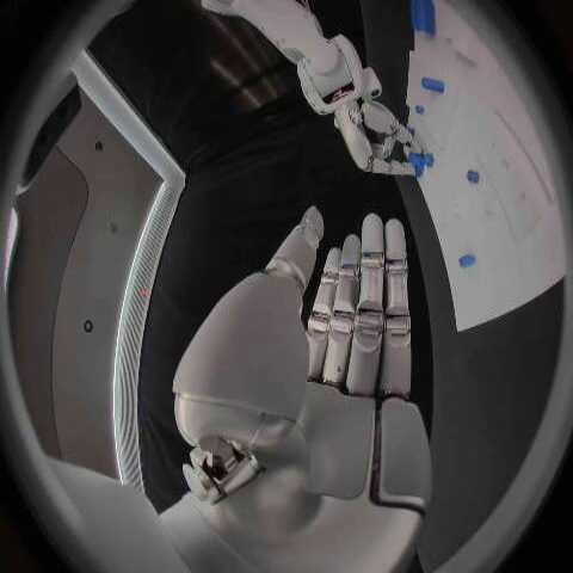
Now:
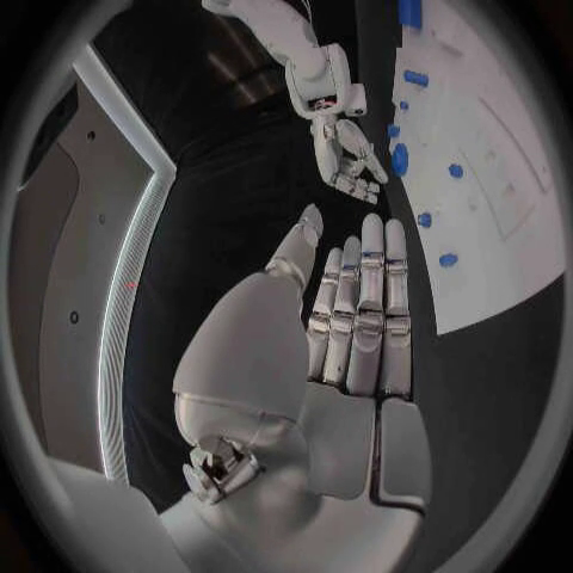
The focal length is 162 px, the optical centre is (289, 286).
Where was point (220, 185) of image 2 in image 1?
[230, 191]
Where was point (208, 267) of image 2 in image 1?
[222, 273]
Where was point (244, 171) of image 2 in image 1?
[254, 176]
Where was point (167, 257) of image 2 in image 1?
[180, 264]
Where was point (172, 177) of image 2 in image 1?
[182, 184]
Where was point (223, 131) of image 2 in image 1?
[231, 137]
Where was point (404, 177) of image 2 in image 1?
[420, 178]
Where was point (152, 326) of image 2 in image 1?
[166, 333]
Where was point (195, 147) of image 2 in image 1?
[202, 154]
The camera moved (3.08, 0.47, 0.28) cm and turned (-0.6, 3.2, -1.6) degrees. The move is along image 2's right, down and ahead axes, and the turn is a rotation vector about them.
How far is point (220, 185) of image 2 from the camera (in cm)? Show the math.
In image 1: (230, 191)
Lens distortion: too large to triangulate
Depth by eye ≈ 100.8 cm
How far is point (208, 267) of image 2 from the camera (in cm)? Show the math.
In image 1: (222, 273)
Lens distortion: too large to triangulate
Depth by eye ≈ 80.1 cm
